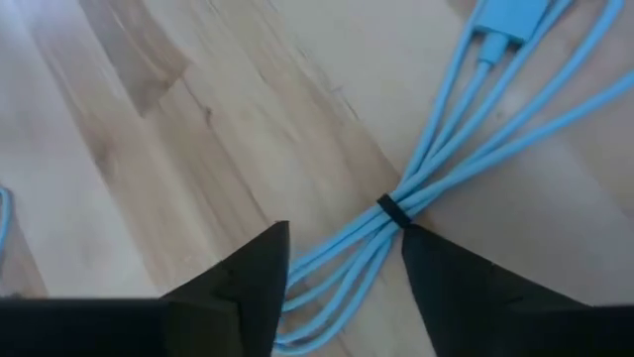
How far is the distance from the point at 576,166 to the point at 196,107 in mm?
130

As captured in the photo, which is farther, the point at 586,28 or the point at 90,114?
the point at 90,114

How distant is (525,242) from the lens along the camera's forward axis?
0.088 meters

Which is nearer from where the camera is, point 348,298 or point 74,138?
point 348,298

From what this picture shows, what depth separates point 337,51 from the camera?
10.7 cm

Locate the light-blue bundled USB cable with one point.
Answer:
[416, 188]

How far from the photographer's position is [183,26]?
0.134 m

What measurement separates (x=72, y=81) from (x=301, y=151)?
0.140 meters

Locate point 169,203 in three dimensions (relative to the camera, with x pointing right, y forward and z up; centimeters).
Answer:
(-6.6, 14.4, -1.0)

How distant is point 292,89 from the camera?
11.5 centimetres

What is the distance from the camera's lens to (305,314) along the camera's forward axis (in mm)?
118

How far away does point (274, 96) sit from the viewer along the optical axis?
118 mm

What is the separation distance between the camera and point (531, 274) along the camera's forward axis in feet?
0.288

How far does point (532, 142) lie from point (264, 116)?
0.282ft

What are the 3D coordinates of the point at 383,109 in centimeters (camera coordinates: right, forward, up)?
(2.1, 10.2, 2.2)

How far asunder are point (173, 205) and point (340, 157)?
0.266ft

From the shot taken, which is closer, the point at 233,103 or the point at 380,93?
the point at 380,93

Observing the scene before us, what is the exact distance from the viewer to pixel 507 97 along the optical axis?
0.087 m
